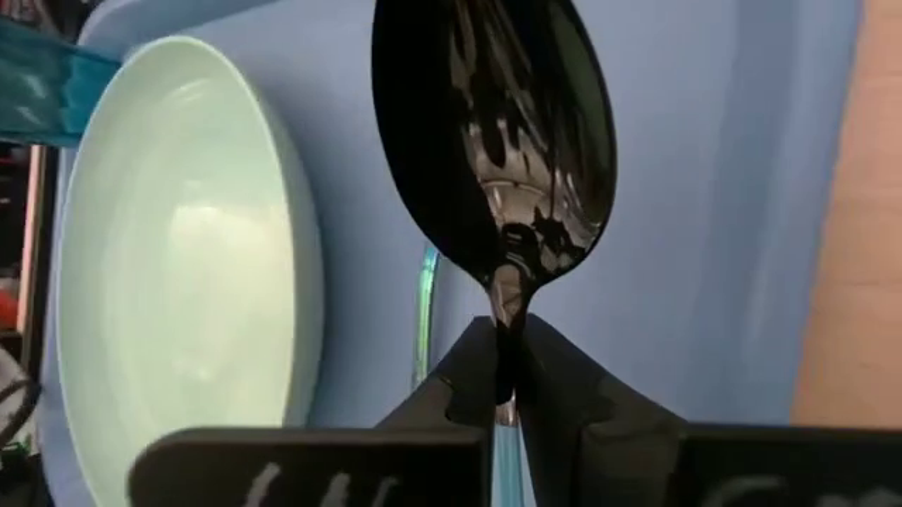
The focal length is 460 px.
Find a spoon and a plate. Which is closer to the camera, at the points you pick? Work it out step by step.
Spoon: at (489, 93), depth ≈ 8.5 cm
Plate: at (189, 275), depth ≈ 24.4 cm
Comparison: 8.5 < 24.4
Closer: spoon
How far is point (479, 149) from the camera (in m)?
0.088
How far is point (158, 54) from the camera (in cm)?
20.6
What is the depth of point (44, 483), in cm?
34.5
